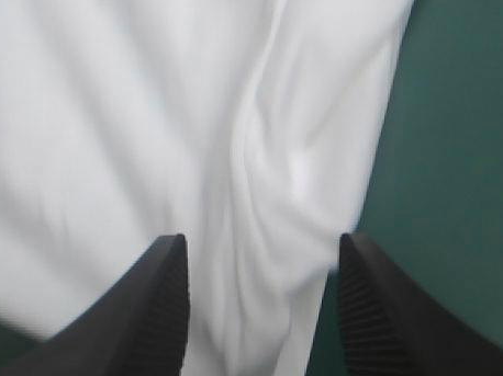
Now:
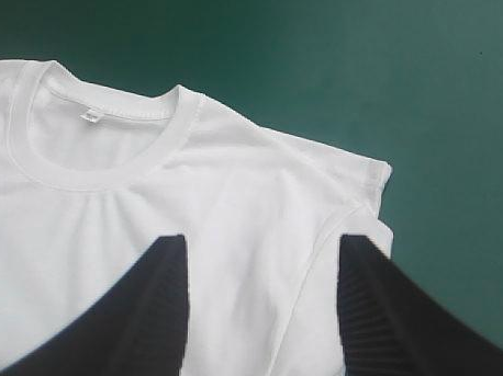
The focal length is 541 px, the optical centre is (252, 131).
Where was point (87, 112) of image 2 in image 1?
out of view
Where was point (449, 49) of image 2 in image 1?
out of view
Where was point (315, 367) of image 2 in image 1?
[348, 48]
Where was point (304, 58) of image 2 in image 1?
out of view
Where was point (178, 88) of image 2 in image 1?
out of view
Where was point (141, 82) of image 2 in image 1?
out of view
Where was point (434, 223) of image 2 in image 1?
out of view
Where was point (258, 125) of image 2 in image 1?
out of view
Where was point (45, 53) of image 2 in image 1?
out of view
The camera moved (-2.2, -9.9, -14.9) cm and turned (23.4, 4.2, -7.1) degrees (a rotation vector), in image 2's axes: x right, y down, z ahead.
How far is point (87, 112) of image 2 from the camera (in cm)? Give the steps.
Same point in image 1: out of view, so can't triangulate
Depth ~ 51.9 cm
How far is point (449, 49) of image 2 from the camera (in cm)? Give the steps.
Same point in image 1: out of view, so can't triangulate
Depth ~ 56.2 cm
